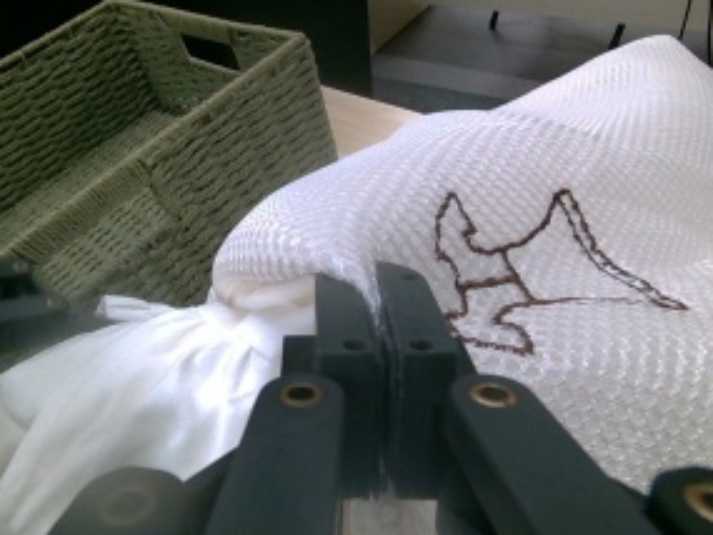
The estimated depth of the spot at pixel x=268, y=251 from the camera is 12.4 centimetres.
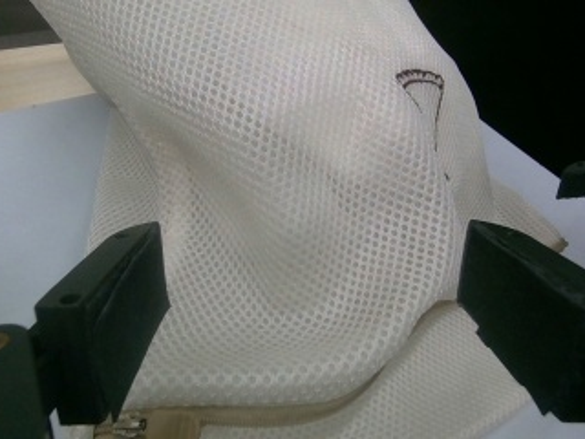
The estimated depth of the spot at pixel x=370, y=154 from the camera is 18.2 centimetres.
